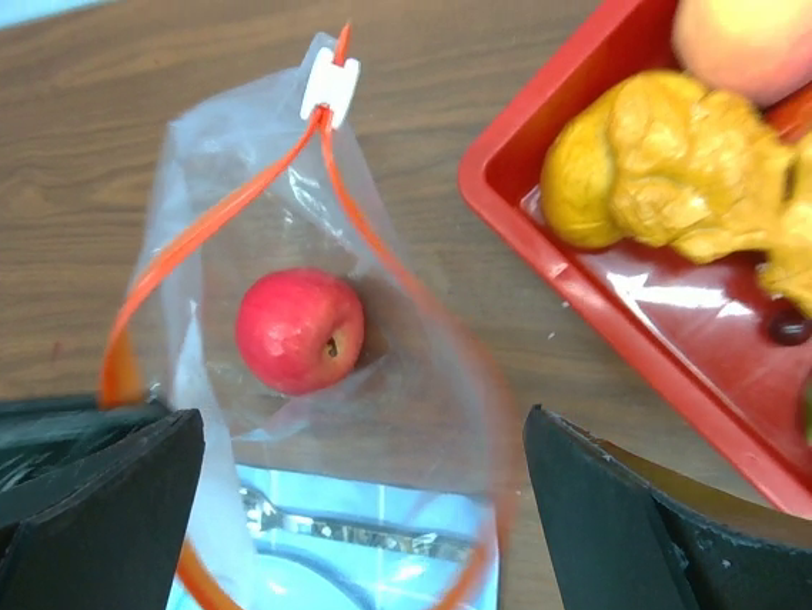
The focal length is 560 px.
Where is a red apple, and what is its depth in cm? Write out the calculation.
Location: (300, 325)
Edges: (236, 331), (363, 331)
Size in the image = 363 - 236 = 127 px
Actual size ≈ 7.6 cm
Depth = focal length · actual size / size in the image = 560 · 7.6 / 127 = 33.5 cm
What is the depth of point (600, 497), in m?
0.10
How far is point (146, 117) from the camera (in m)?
0.44
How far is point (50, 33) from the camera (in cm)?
48.3
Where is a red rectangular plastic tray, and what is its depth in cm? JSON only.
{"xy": [684, 322], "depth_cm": 30.3}
